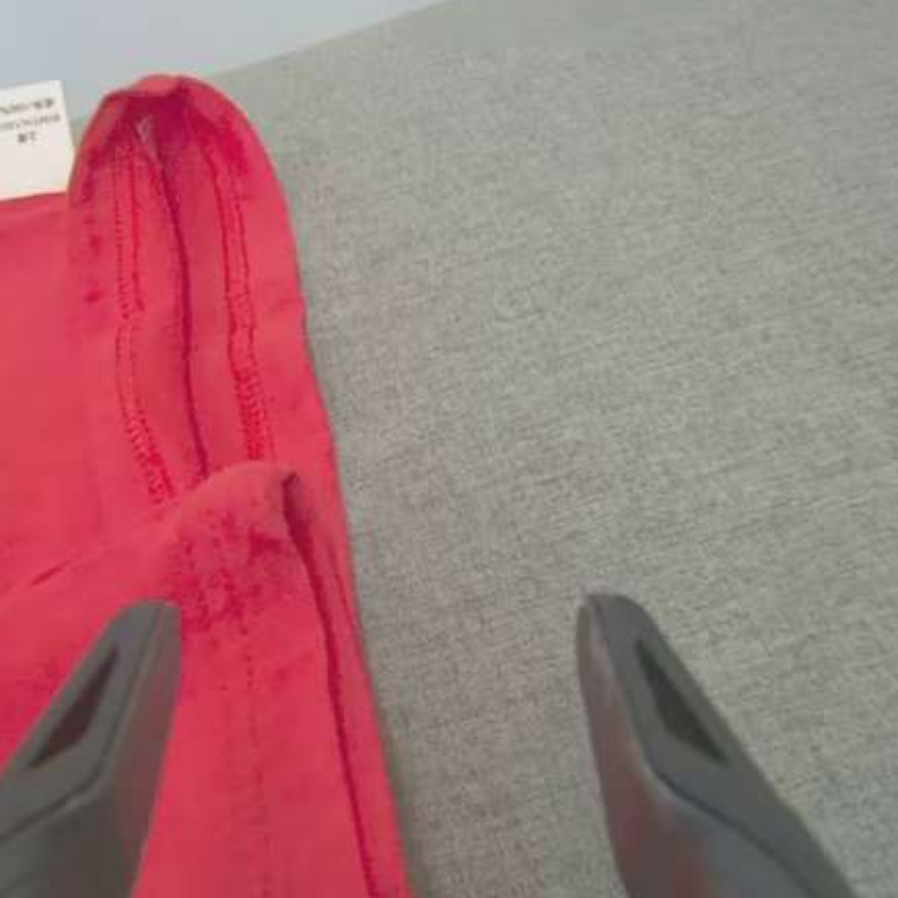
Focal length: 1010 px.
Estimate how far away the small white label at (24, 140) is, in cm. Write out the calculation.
True size ≈ 3.0 cm
Opposite edges: (16, 86), (33, 194)
Size in pixels = sqrt((33 - 16)^2 + (194 - 86)^2) = 109 px
Distance from the camera = focal length * true size / size in pixels = 1010 * 3.0 / 109 = 27.8 cm
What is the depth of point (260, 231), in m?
0.243
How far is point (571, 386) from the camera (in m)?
0.199
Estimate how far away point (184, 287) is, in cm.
23.4
